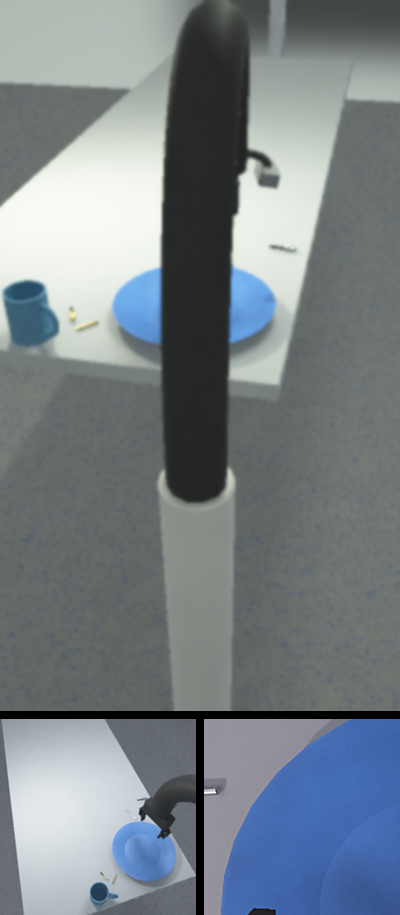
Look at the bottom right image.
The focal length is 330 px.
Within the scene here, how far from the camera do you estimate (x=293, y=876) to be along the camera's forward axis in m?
0.211

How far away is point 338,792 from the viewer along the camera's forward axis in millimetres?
190

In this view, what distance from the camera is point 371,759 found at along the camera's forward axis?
17.9 cm

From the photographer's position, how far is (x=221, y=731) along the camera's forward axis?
20.4 cm

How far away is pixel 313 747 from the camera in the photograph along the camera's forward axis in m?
0.175

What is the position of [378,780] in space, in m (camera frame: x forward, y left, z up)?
(0.186, -0.044, 0.021)

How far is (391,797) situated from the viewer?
0.627 ft

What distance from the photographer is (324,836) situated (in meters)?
0.203

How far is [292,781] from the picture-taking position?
0.603ft

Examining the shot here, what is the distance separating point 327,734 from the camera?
17.1 cm
